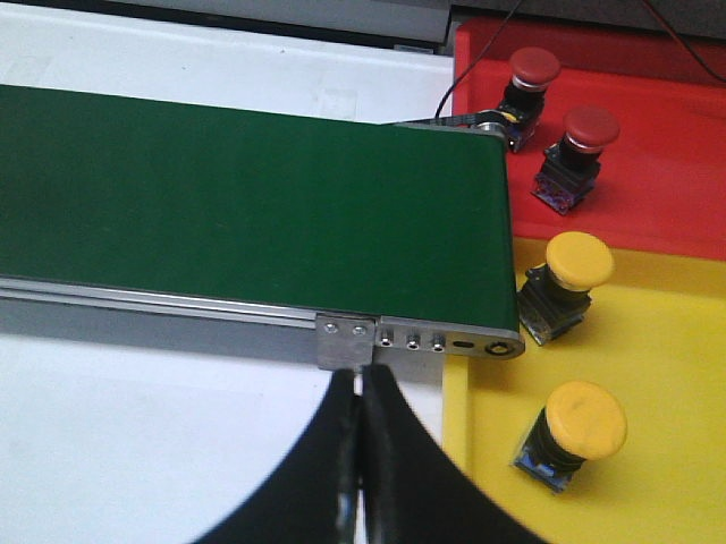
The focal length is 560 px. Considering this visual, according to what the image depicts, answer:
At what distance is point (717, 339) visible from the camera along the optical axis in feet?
1.24

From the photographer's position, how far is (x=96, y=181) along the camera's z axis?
34.1cm

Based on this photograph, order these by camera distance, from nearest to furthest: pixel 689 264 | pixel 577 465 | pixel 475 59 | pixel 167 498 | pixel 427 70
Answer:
pixel 577 465, pixel 167 498, pixel 689 264, pixel 475 59, pixel 427 70

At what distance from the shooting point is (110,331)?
1.193 ft

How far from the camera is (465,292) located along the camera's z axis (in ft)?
1.02

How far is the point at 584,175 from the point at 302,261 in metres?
0.22

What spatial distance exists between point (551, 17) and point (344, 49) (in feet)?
0.63

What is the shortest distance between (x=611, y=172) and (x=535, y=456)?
0.26 metres

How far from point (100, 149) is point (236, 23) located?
10.31 inches

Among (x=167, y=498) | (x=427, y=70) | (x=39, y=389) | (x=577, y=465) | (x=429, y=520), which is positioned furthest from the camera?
(x=427, y=70)

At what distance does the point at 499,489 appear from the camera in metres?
0.32

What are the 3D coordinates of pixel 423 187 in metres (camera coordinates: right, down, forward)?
(0.041, -0.045, 0.353)

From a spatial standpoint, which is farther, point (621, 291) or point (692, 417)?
point (621, 291)

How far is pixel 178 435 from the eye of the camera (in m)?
0.33

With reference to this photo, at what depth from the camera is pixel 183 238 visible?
0.32 m

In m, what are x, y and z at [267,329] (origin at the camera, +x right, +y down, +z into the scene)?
(-0.061, 0.047, 0.369)

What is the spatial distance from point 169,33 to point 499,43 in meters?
0.32

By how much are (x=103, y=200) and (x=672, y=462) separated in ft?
1.21

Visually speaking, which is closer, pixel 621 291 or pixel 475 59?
pixel 621 291

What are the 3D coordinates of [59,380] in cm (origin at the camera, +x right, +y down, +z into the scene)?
(-18.3, 7.4, 34.4)

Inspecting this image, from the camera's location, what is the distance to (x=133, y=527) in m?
0.30

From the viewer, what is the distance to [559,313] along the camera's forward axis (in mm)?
341

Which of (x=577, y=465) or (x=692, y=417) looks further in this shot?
(x=692, y=417)
